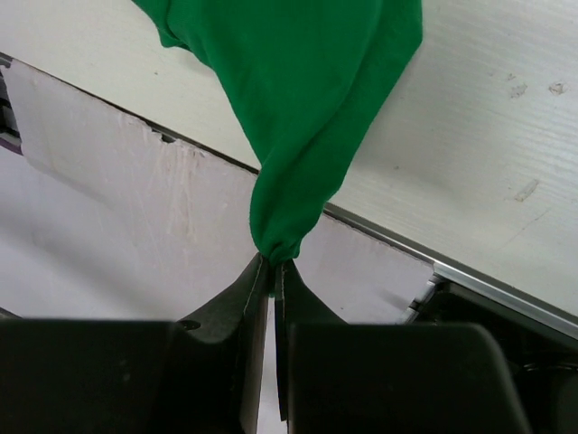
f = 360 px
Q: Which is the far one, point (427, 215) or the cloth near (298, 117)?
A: point (427, 215)
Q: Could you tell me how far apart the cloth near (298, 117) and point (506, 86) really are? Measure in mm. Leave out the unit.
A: 99
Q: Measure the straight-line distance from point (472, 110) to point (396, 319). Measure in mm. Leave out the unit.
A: 154
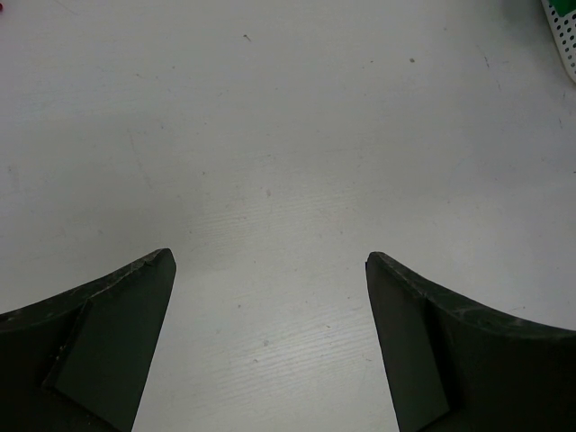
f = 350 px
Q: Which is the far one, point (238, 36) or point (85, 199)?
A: point (238, 36)
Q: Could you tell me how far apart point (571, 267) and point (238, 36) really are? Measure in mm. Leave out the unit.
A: 495
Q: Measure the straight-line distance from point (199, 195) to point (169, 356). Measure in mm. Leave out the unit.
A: 156
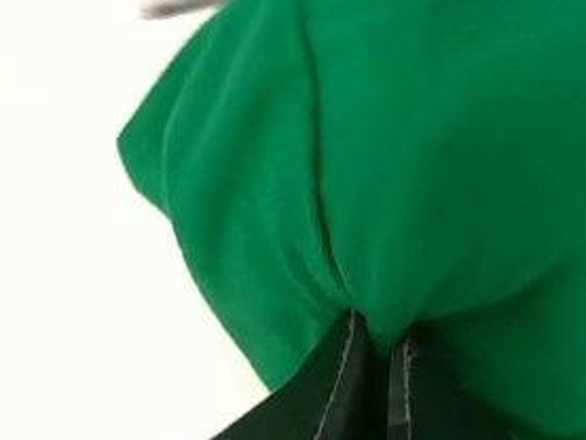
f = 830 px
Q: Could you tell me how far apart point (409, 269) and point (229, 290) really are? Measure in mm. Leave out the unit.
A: 40
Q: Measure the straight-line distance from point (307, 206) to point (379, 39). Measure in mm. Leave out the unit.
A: 31
